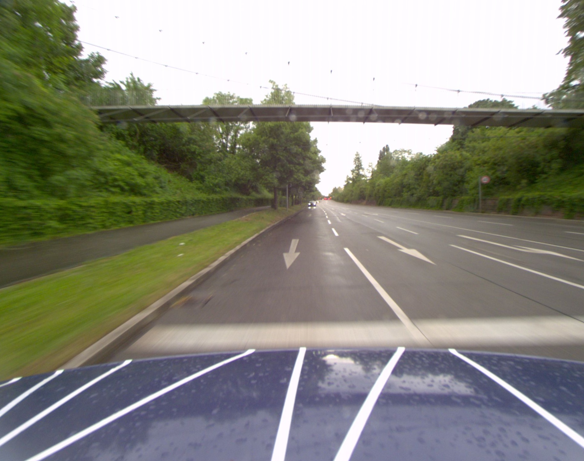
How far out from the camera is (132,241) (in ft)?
33.2

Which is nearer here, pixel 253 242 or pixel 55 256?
pixel 55 256

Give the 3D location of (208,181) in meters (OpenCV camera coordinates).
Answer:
(-7.11, -4.24, 24.90)

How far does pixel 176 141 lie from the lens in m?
27.2

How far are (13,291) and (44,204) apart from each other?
236 inches

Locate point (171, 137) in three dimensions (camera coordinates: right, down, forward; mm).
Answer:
(-11525, -8988, 27641)

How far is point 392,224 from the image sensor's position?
18.0m

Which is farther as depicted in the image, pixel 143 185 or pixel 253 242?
pixel 143 185

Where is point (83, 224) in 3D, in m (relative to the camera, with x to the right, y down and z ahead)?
(-7.59, -0.27, 10.97)

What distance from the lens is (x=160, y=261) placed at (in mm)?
7622

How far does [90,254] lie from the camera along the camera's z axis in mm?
8112

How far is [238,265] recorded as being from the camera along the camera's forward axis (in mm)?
7845

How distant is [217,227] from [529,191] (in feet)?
70.2

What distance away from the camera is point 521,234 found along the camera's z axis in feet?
39.3

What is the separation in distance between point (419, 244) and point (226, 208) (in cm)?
1839

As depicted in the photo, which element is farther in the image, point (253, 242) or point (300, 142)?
point (300, 142)

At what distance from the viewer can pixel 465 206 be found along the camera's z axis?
25.7m

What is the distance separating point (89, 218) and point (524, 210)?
80.1 ft

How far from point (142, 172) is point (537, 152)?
26736 mm

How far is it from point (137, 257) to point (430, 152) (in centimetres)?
4223

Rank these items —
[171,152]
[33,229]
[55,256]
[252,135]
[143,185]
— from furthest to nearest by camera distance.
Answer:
[171,152]
[252,135]
[143,185]
[33,229]
[55,256]

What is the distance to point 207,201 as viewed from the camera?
20.8 meters

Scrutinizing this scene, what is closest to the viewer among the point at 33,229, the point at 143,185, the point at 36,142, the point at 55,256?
the point at 55,256
